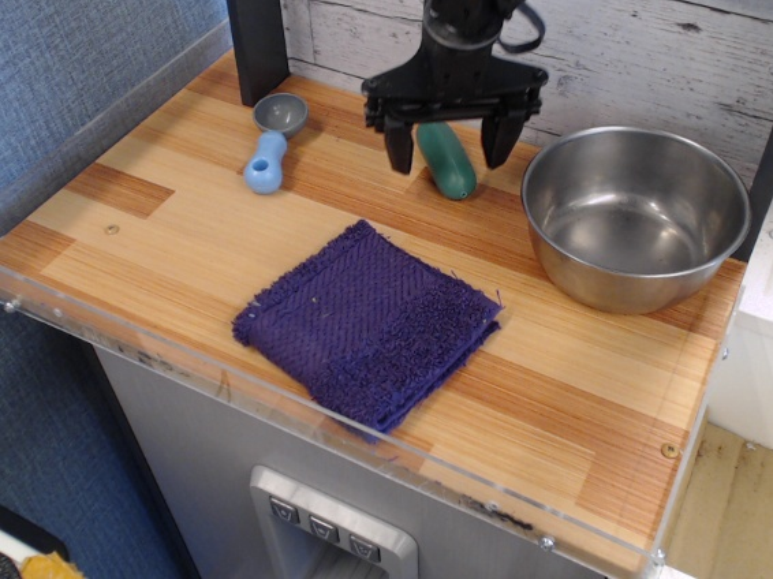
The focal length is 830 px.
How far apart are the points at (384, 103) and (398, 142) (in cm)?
2.5
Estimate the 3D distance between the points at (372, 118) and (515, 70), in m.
0.08
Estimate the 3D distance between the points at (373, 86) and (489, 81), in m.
0.06
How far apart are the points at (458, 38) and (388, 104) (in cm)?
6.5
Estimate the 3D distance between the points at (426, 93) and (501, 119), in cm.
4.8
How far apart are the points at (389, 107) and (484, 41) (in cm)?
7.3
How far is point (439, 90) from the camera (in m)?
0.44
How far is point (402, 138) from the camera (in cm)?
46.5
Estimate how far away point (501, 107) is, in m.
0.47
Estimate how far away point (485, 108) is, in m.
0.47
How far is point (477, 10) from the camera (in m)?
0.39
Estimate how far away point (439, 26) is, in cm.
40.9
